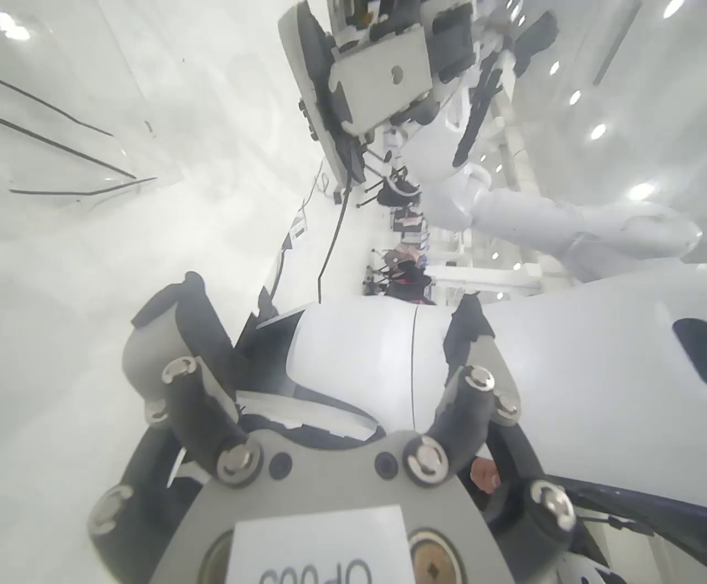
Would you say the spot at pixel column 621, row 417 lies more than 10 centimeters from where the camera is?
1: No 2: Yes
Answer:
2: Yes
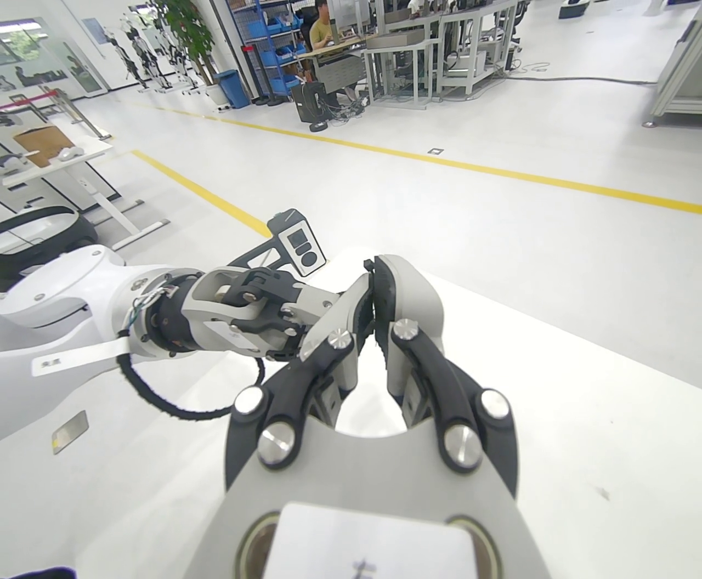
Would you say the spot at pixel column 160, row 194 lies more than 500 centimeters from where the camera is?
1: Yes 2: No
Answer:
2: No
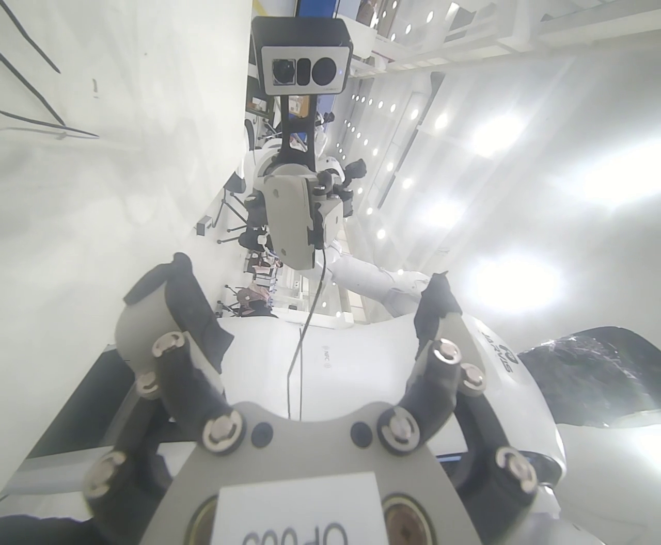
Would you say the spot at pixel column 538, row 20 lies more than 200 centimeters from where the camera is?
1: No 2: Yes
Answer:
2: Yes
